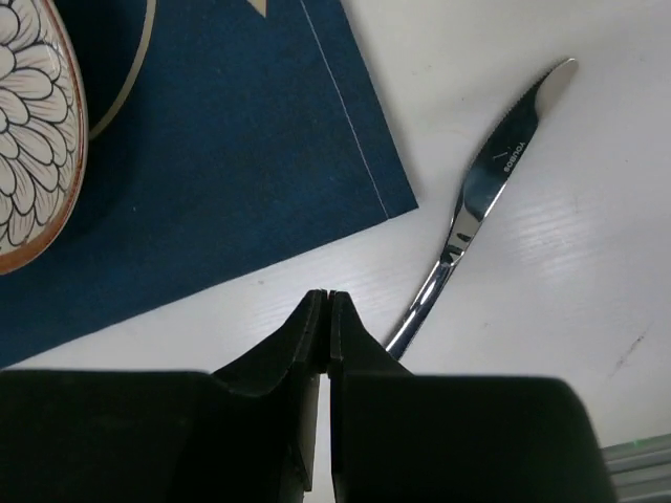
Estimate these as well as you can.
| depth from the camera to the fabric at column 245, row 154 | 9 inches |
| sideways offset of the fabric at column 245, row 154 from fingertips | left: 2 inches |
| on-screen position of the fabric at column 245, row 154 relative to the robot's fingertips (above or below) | above |
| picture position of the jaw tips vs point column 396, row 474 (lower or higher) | higher |
